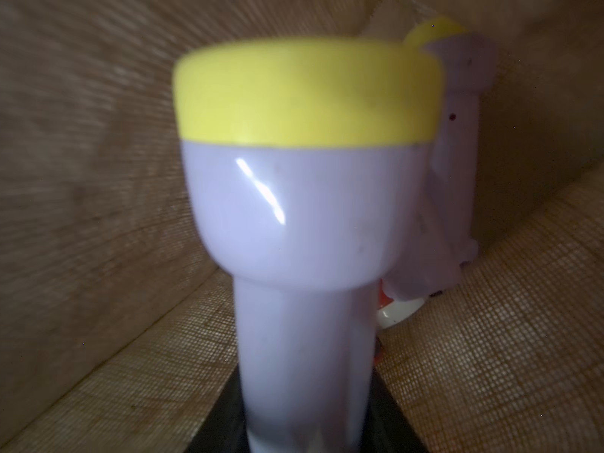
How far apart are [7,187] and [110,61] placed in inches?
1.30

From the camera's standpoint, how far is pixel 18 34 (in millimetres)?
47

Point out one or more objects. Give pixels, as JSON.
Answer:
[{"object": "tote bag", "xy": [70, 197]}, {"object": "lilac flashlight", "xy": [306, 219]}]

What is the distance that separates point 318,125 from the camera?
0.147 feet

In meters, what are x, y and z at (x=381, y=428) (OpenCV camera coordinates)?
(0.021, 0.048, 0.065)

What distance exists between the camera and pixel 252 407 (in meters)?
0.067

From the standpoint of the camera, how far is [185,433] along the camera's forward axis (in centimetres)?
11.4

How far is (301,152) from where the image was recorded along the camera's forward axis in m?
0.046

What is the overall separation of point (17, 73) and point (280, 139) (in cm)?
5.2

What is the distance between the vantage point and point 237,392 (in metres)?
0.074

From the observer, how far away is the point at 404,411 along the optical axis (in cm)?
14.1

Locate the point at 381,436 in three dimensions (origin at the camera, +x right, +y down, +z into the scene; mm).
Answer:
(20, 50, 64)

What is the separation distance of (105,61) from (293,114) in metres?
0.045

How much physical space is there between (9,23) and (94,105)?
0.051 ft

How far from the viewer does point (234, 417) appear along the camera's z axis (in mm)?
67
